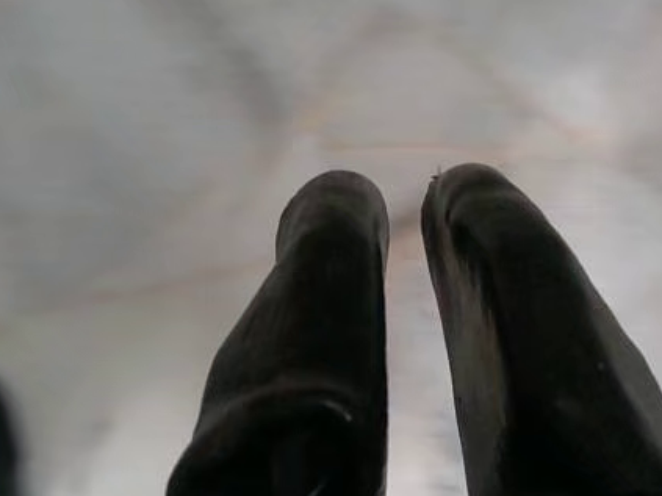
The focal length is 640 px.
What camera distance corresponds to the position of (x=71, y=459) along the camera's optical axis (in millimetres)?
596

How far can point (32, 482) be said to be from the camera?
0.59m

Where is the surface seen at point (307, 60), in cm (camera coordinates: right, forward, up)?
(-2.2, 62.8, 18.2)

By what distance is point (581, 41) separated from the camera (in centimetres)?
66.6

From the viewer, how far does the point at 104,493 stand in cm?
59.7

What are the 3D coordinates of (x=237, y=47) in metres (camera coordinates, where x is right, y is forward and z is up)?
(-0.090, 0.632, 0.194)

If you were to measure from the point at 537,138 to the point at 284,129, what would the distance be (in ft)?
0.85

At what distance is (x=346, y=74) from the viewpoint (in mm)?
627

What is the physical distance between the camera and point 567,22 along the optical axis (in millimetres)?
667

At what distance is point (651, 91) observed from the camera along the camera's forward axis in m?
0.66

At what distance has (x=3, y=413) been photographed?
23.37 inches

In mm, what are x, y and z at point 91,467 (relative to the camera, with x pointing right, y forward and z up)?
(-221, 597, -204)

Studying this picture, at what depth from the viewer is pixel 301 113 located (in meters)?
0.62
